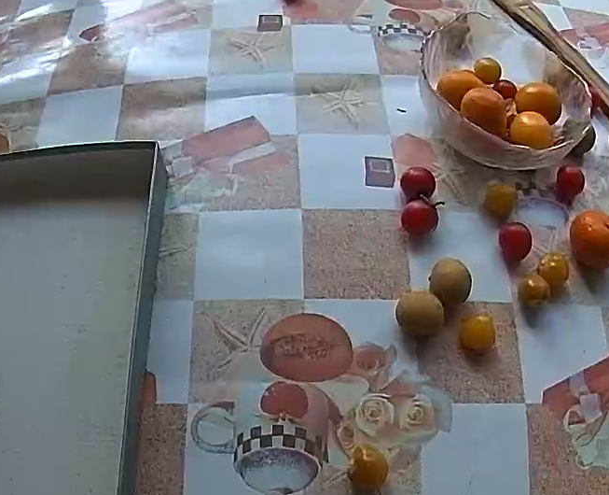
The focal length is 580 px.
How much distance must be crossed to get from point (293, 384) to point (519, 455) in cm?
13.9

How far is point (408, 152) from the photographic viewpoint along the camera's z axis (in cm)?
40.2

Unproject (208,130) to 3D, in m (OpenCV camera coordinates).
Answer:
(-0.067, -0.087, 0.411)

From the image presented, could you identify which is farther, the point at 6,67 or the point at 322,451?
the point at 6,67

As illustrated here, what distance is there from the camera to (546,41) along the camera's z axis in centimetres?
46.6

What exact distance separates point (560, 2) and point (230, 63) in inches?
13.24

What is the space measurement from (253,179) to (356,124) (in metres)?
0.09

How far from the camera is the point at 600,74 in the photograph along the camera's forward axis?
18.04 inches

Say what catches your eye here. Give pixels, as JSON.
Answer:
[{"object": "clear glass bowl", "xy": [503, 106]}]

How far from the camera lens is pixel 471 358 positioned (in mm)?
330

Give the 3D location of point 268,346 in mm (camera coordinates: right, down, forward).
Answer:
(-21, 57, 331)

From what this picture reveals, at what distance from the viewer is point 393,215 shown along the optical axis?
376 millimetres

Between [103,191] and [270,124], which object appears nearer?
[103,191]

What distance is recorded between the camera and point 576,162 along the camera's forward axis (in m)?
0.41

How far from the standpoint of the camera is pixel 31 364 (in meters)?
0.32

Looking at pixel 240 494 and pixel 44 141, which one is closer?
pixel 240 494

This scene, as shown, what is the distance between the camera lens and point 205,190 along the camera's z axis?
15.16 inches

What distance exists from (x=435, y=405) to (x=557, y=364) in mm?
86
